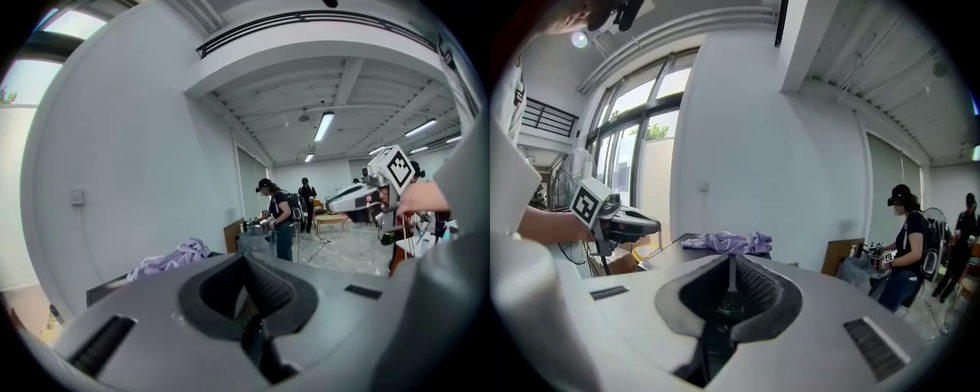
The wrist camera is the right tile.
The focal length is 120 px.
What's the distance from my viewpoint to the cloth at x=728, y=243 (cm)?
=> 58
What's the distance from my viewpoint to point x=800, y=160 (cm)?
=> 98
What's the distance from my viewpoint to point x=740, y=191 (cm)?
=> 104
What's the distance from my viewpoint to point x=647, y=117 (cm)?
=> 142
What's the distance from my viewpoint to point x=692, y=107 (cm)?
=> 105
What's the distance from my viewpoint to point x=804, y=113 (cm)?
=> 96
